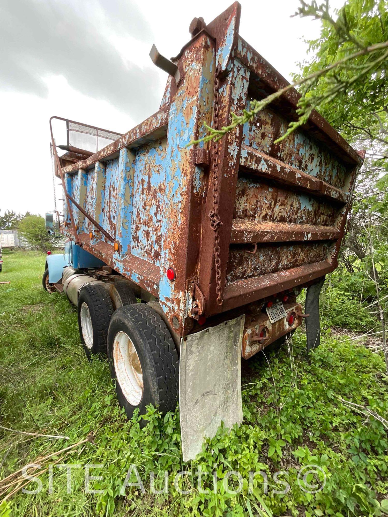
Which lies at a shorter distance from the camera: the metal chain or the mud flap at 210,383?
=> the metal chain
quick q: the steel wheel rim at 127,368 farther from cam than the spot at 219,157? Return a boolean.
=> true
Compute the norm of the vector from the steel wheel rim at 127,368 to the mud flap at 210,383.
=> 72cm
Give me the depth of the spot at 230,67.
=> 119cm
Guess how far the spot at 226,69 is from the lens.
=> 119cm
